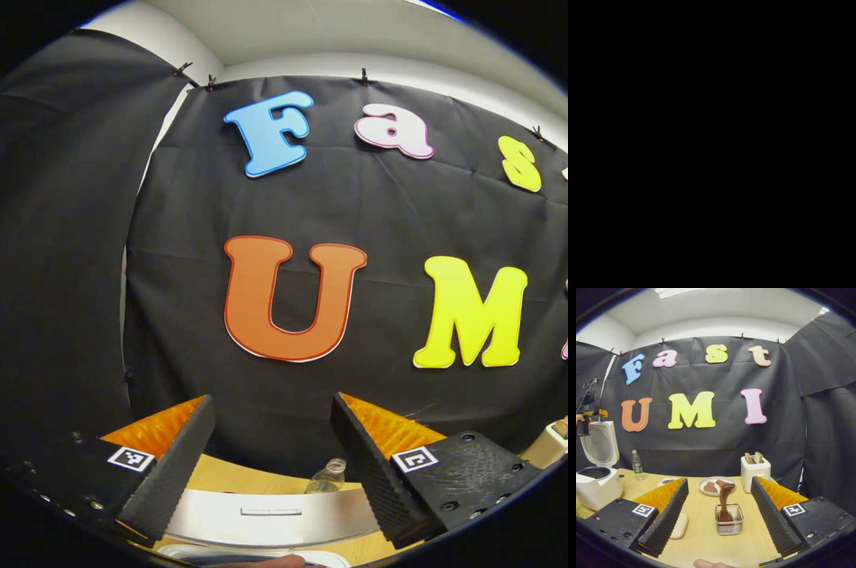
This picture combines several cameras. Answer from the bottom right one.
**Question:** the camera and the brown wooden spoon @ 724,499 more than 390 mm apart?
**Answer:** nope

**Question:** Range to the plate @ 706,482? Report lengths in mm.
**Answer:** Roughly 651 mm from the viewpoint.

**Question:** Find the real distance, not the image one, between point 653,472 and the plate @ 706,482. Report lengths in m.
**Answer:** Around 0.498 m.

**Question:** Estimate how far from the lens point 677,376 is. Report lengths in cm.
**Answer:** 93.9 cm or so.

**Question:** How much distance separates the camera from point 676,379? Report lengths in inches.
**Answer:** The camera is 36.9 in from point 676,379.

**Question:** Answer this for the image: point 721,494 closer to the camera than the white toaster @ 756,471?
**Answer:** yep

